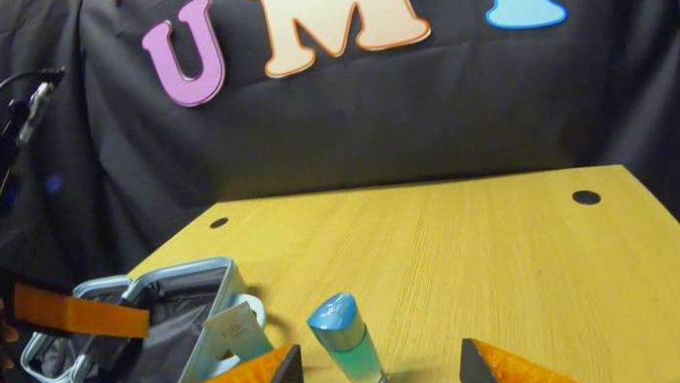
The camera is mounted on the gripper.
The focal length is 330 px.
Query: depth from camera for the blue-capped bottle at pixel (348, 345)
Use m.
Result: about 0.222 meters
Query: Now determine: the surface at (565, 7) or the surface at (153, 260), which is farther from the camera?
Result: the surface at (153, 260)
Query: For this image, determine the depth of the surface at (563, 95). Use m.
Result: about 0.541 meters
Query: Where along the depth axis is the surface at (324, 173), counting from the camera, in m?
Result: about 0.812 meters
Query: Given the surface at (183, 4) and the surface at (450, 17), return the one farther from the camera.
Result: the surface at (183, 4)
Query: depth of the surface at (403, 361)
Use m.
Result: about 0.309 meters
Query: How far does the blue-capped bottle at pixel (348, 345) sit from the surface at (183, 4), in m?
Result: about 0.980 meters
